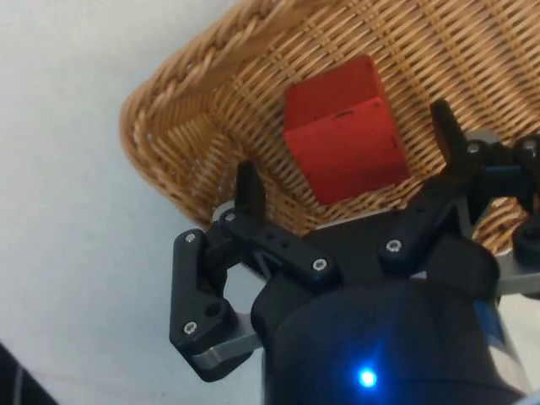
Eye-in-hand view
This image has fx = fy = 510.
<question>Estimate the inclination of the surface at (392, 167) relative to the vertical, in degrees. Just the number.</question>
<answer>83</answer>
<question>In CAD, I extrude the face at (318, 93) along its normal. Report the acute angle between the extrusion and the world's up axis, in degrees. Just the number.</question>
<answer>88</answer>
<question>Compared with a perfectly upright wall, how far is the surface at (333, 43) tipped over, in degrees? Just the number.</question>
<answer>88</answer>
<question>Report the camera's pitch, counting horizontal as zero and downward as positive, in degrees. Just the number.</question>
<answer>51</answer>
